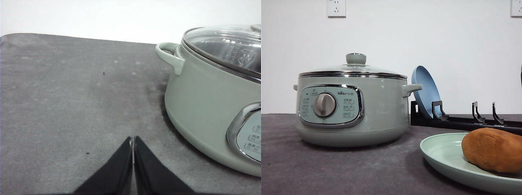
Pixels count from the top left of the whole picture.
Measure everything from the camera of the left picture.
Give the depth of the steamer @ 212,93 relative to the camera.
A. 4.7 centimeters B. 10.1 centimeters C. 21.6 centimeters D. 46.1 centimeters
C. 21.6 centimeters
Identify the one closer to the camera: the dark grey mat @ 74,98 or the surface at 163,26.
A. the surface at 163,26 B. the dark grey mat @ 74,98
B. the dark grey mat @ 74,98
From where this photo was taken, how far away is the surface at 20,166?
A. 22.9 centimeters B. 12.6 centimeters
A. 22.9 centimeters
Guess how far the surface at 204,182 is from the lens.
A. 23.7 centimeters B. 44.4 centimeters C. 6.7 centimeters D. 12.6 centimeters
A. 23.7 centimeters
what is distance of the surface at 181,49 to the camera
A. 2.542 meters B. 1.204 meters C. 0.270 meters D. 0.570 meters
C. 0.270 meters
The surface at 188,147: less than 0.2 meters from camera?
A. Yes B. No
B. No
